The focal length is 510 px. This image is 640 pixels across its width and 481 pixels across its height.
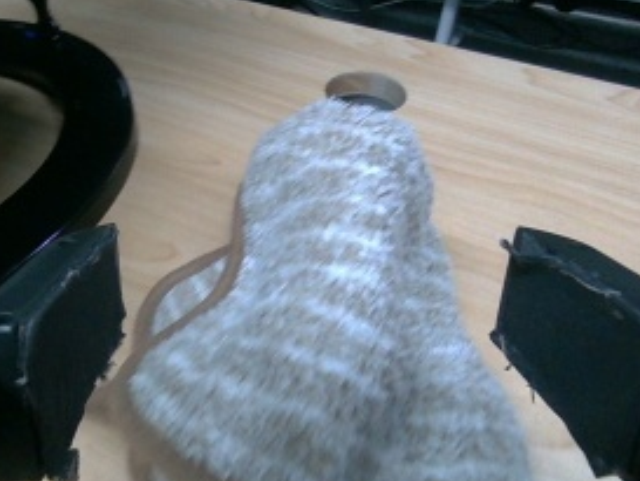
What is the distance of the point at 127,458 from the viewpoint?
0.16 m

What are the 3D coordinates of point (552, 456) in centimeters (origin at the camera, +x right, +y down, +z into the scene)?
(7.4, 7.0, 17.5)

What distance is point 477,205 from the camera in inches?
10.04

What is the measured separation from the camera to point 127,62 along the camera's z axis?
0.33 metres

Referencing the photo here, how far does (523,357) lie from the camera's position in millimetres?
95

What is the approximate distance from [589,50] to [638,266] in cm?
171.1

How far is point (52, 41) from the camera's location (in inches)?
12.03

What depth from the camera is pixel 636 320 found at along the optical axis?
73 millimetres

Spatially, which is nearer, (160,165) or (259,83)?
(160,165)

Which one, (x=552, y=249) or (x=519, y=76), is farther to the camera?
(x=519, y=76)

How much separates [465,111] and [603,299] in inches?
9.93

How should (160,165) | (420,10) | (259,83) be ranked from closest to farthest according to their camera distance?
(160,165) < (259,83) < (420,10)

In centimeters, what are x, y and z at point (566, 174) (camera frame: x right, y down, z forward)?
(12.5, -3.4, 27.6)

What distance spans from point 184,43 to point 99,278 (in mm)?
309

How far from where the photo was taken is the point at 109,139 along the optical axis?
24.9 centimetres

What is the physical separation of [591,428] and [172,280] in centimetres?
16.0

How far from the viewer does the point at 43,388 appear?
0.215 ft
